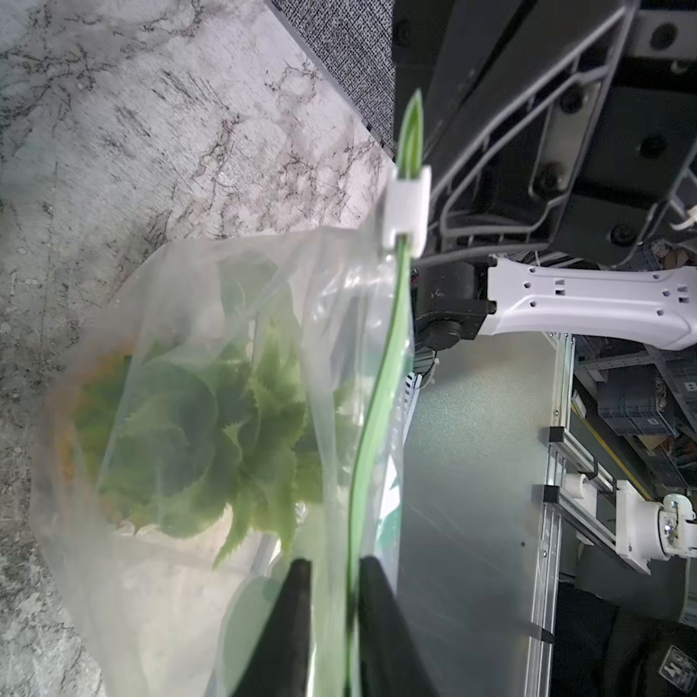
<question>If I want the fingers aimed exactly at the white slider @ <405, 204>, how do I shift them without going forward, in centimetres?</question>
<answer>Right: 1.5 centimetres, up: 7.8 centimetres</answer>
<question>How far ahead of the fingertips is the white slider @ <405, 204>, measured along the gripper's pointing direction, in centimetres?</question>
<answer>1.8 centimetres</answer>
